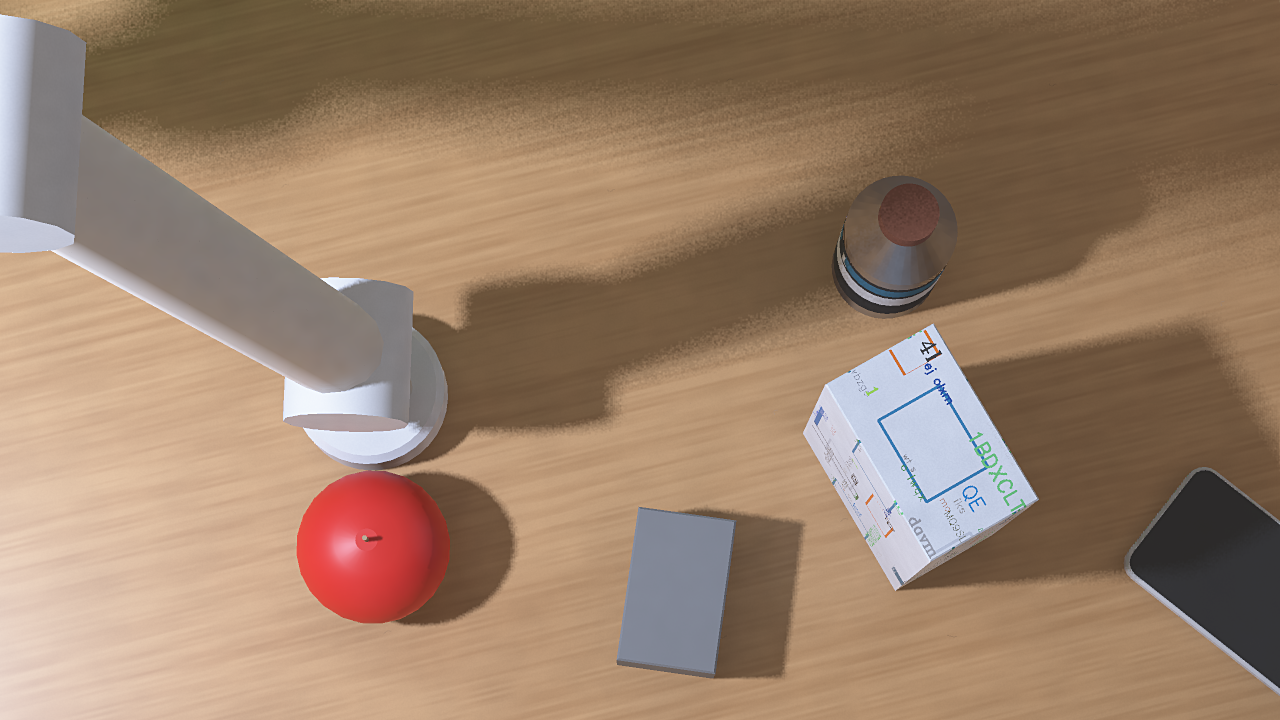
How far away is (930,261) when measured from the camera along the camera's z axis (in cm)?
132.9

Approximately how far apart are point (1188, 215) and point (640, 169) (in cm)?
30.9

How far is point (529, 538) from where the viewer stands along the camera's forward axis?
140.7 cm

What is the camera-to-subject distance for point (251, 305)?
1087 mm

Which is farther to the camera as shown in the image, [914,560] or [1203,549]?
[1203,549]

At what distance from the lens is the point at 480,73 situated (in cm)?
145.2

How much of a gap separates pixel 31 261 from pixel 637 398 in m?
0.347

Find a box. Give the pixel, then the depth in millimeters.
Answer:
[916,457], 1248 millimeters

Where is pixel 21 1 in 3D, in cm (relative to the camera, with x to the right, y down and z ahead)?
(-35.1, -20.4, 145.9)

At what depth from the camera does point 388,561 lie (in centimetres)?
133.2

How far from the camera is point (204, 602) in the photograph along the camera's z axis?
1400 millimetres

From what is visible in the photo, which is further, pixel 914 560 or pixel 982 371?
pixel 982 371

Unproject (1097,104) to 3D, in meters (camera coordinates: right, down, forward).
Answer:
(0.259, -0.144, 1.451)

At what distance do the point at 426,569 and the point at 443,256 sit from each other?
0.191m

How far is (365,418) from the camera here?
1268 millimetres

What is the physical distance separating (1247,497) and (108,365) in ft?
2.072

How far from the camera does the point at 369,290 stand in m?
1.267
